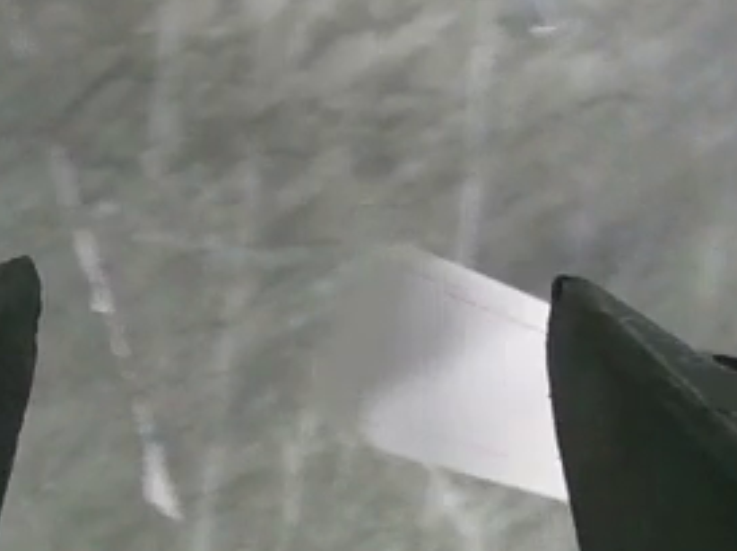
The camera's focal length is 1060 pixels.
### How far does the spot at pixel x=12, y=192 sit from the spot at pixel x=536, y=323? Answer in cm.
About 12.5 cm apart.

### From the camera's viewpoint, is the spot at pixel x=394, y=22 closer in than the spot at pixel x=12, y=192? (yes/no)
no

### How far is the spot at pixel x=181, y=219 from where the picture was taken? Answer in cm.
That's 27.3 cm.

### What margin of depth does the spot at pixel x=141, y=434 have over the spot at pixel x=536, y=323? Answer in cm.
It's 6.8 cm deeper.

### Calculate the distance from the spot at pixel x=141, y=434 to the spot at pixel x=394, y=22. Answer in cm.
I get 13.3 cm.

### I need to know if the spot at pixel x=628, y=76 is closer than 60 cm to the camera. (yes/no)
yes

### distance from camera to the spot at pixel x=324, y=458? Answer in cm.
Close to 31.8 cm.

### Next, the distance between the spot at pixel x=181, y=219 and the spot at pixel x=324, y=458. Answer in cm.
About 8.9 cm, straight-line.

